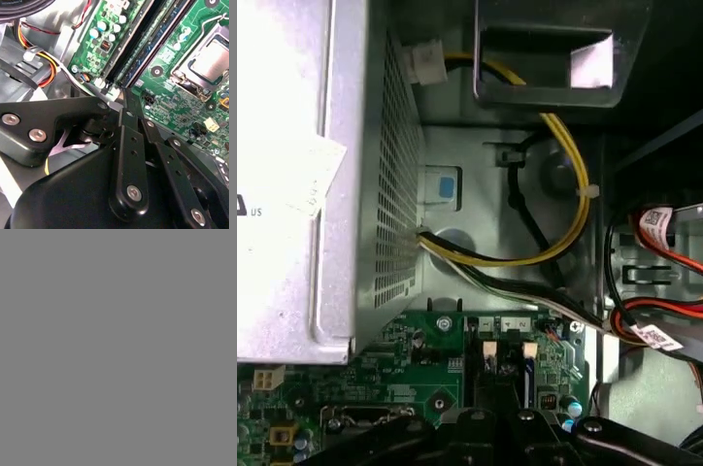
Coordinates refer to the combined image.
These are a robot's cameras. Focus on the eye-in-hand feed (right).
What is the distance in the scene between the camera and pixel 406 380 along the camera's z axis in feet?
0.682

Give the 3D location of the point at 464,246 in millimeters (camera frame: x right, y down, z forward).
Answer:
(-3, 8, 226)

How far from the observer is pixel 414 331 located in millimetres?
210

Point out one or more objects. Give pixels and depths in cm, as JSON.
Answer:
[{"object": "silver power supply", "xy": [250, 174], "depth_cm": 7.2}]

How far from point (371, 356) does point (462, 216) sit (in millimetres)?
93

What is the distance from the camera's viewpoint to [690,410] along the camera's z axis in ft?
0.753

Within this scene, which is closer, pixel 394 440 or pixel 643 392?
pixel 394 440

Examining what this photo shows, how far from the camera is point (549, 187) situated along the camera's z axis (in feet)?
0.755

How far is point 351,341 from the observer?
0.072m

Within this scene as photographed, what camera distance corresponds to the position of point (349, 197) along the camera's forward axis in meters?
0.072

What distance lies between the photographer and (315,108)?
0.073 meters

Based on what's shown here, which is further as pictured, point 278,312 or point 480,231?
point 480,231

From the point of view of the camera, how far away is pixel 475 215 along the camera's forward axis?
0.227 meters

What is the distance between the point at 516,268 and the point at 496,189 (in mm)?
48

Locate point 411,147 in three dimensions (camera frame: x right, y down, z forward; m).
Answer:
(-0.024, -0.036, 0.163)

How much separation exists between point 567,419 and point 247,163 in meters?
0.195

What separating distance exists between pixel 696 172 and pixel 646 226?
0.029 meters
